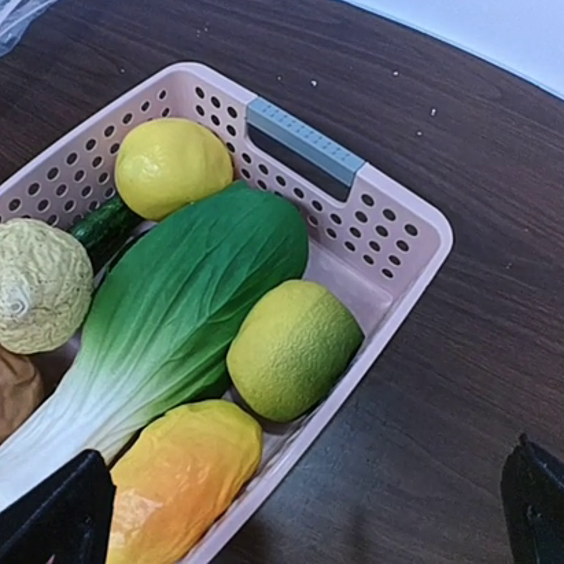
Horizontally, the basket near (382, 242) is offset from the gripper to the right.
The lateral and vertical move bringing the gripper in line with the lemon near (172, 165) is 77 millimeters left and 18 millimeters up.
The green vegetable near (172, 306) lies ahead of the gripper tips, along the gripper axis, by 125 millimeters.
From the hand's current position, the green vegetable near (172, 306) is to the left.
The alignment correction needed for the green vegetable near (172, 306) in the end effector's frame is 66 millimeters left and 35 millimeters down.
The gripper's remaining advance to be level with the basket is 185 millimeters.
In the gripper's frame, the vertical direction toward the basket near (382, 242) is down.
